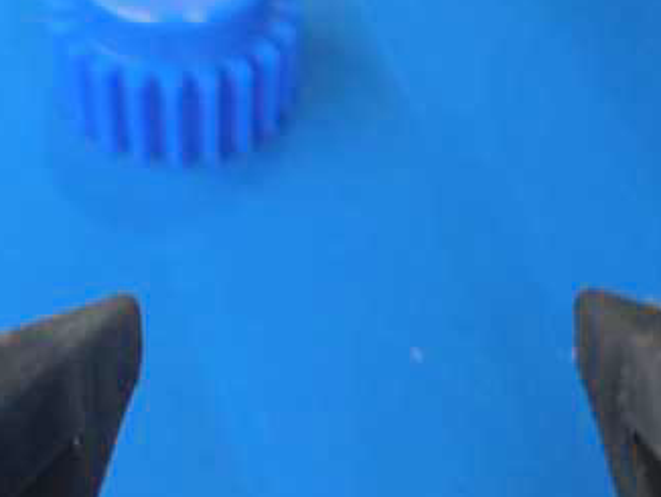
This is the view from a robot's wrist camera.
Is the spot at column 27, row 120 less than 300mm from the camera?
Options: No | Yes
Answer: No
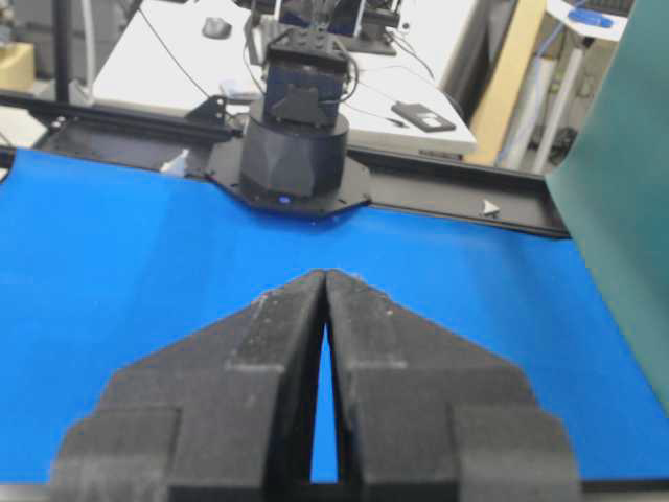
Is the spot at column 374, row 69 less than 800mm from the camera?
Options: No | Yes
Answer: No
